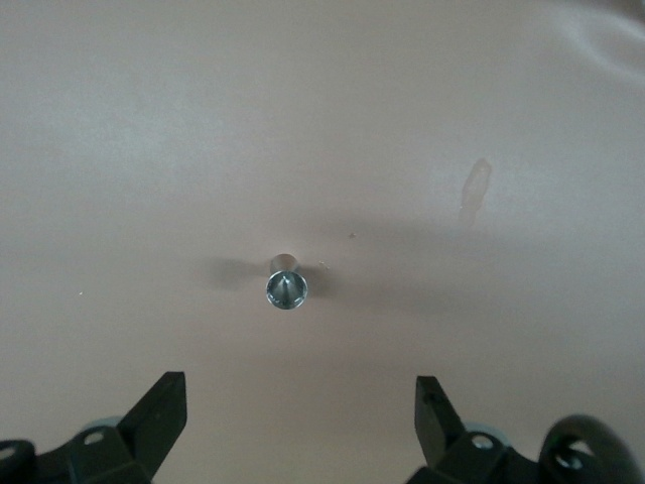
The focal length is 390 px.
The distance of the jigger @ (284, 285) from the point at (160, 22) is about 37.3 cm.
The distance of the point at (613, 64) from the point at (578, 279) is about 33.3 cm.
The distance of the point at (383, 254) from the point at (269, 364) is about 23.9 cm.
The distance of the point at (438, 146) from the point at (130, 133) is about 42.8 cm.
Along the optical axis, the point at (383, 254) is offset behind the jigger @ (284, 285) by 11.9 cm.
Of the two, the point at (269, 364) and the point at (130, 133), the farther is the point at (269, 364).
